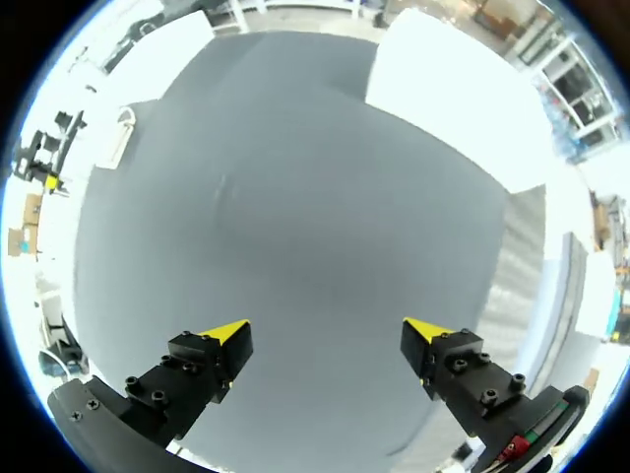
distance from camera to the spot at column 364, row 371 (inches) = 12.0
nearest pick (the spot at column 195, row 342, the spot at column 470, row 311) = spot at column 195, row 342
depth of the spot at column 178, row 314 (inches) = 12.2
the spot at column 223, row 112 observed depth (inches) = 13.1
range to the spot at column 472, row 203 (inches) = 12.7
the spot at column 338, row 326 z distance from camera (inches) = 12.2
line length the spot at column 223, row 112 to the spot at column 178, row 314 (inches) = 16.3
